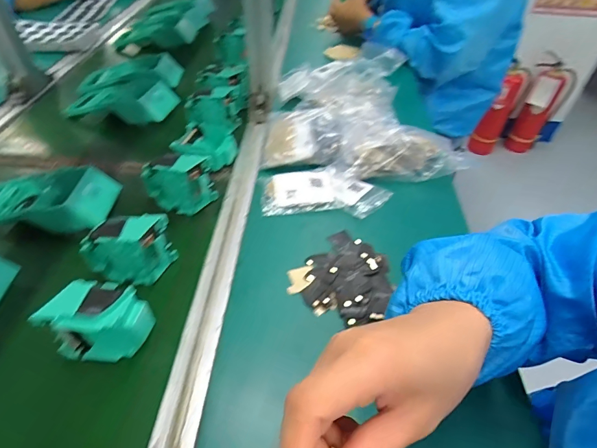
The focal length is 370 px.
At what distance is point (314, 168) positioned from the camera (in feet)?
1.845

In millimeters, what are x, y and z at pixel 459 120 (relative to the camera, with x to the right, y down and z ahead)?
(457, -293, 1052)

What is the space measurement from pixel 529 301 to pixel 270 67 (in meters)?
0.589

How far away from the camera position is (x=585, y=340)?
0.923 feet

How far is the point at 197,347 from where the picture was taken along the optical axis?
0.369 meters

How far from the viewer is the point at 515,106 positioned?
186.2 centimetres

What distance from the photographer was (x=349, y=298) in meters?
0.411

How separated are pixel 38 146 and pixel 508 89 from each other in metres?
1.878

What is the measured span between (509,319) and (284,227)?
1.021 feet

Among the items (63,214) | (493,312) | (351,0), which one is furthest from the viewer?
(351,0)

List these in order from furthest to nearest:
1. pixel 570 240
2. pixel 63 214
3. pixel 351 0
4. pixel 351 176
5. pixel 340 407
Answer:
1. pixel 351 0
2. pixel 351 176
3. pixel 63 214
4. pixel 570 240
5. pixel 340 407

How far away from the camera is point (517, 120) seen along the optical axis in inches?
76.15

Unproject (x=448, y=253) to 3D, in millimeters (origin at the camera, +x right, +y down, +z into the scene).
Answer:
(110, 22, 273)

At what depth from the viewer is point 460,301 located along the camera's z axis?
0.779 ft

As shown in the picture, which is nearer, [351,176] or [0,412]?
[0,412]

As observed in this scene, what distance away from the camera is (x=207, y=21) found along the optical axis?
1017 millimetres

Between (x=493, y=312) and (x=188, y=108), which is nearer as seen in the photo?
(x=493, y=312)

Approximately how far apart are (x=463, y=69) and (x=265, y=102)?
54.6 centimetres

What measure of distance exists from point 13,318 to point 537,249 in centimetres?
52.4

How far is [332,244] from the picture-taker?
0.472 metres

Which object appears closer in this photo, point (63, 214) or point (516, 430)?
point (516, 430)

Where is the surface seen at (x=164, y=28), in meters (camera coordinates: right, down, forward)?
(-0.307, -0.448, 0.865)

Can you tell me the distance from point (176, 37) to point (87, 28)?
20.4 cm
